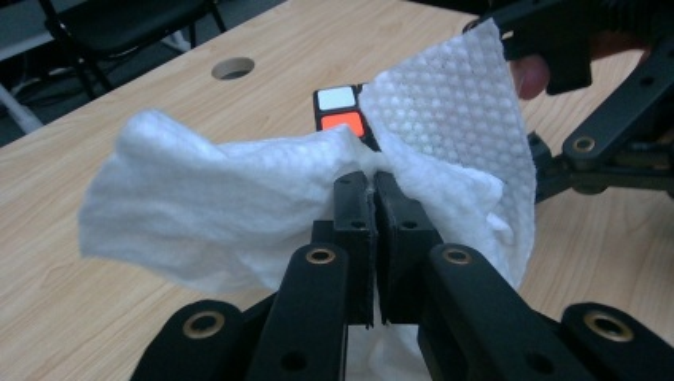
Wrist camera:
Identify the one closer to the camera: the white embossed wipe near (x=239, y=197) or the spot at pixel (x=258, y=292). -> the white embossed wipe near (x=239, y=197)
